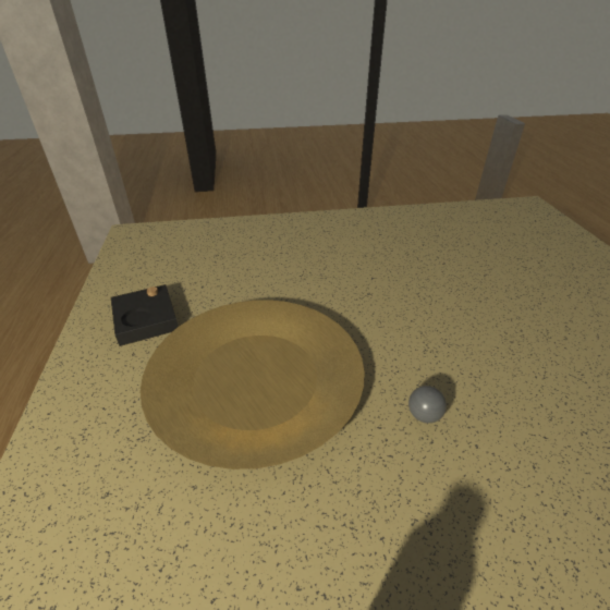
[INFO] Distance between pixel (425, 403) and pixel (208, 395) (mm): 241
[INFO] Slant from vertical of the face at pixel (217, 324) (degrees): 69
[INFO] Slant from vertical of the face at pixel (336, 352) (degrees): 69
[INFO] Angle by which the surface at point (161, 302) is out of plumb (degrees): 90
